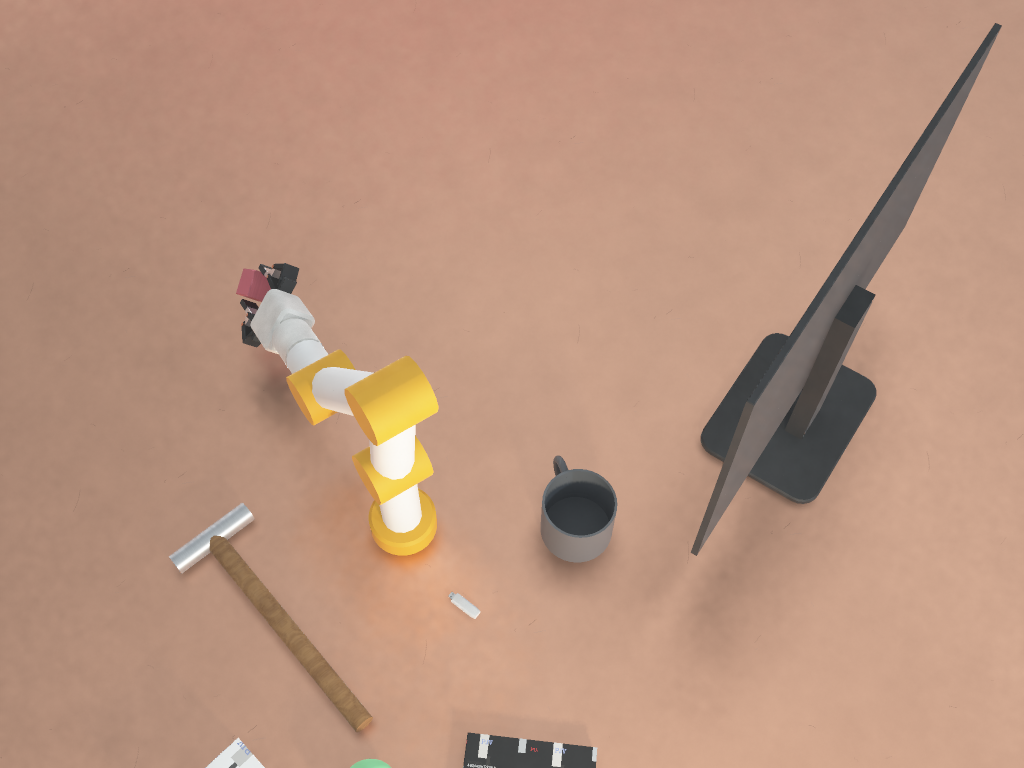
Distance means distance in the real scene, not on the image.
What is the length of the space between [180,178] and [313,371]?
0.590 meters

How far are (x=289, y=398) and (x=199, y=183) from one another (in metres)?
0.412

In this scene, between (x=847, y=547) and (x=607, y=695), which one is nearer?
(x=607, y=695)

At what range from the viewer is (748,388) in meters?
1.564

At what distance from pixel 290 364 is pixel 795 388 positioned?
23.52 inches

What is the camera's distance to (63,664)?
137.9 centimetres

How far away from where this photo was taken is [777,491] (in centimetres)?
149.2

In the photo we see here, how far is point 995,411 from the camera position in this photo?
156.0 centimetres

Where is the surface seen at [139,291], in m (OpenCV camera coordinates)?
(-0.533, -0.132, 1.651)

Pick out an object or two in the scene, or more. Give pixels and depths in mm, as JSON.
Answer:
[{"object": "plug", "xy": [464, 605], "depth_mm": 1410}, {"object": "mug", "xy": [577, 513], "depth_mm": 1477}]

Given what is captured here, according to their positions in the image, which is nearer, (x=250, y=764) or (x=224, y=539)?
(x=250, y=764)

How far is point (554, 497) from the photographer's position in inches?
57.68

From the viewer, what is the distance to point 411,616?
1411 mm

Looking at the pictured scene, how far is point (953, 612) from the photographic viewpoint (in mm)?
1418

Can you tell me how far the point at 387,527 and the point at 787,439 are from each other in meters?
0.537

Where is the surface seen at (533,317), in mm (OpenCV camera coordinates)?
(30, -94, 1632)

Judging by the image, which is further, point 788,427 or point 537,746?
point 788,427

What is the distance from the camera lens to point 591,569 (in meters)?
1.443
